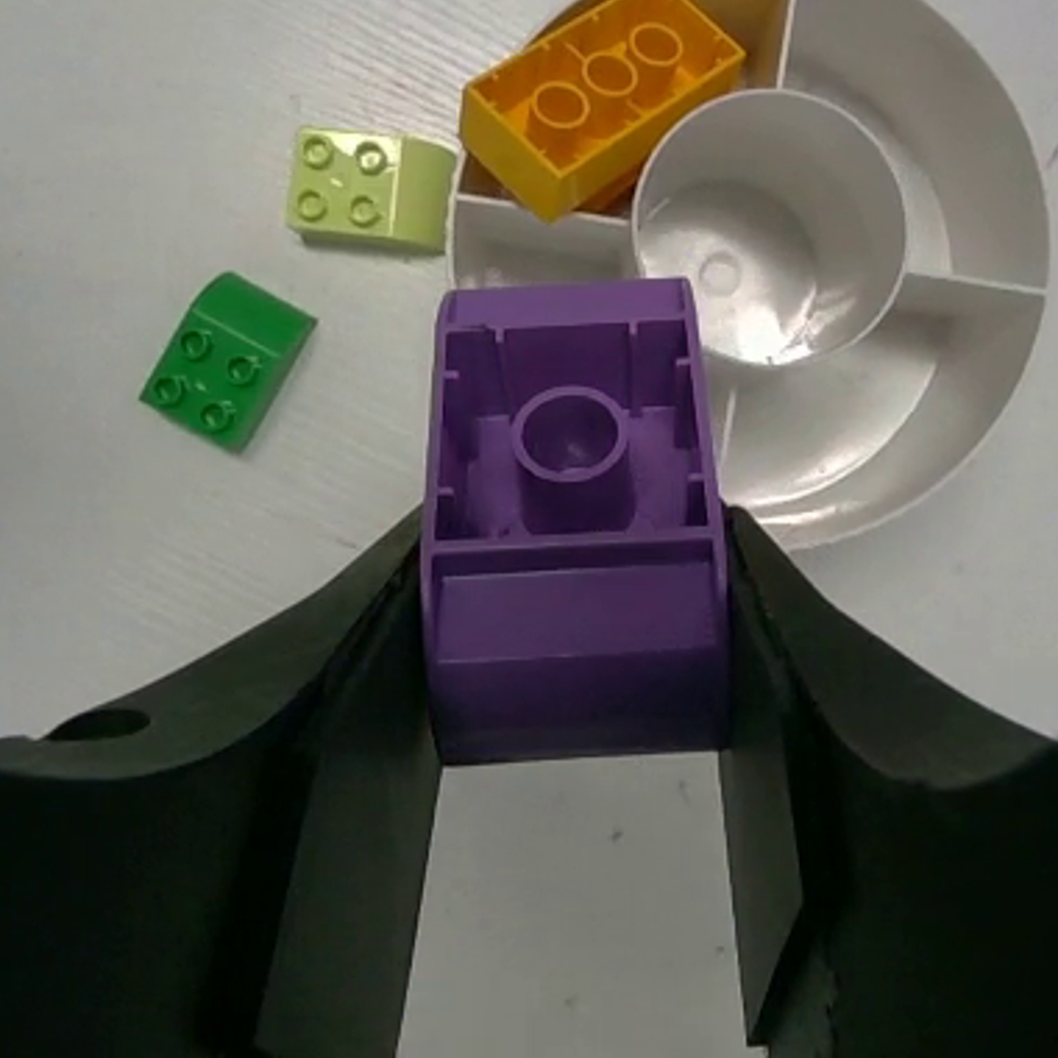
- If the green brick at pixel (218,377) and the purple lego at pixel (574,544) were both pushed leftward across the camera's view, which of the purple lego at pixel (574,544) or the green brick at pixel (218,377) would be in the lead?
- the green brick
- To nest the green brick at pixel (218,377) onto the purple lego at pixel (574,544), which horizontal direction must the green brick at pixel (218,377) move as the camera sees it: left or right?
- right
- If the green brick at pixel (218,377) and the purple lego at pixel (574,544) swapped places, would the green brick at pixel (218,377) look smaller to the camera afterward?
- no
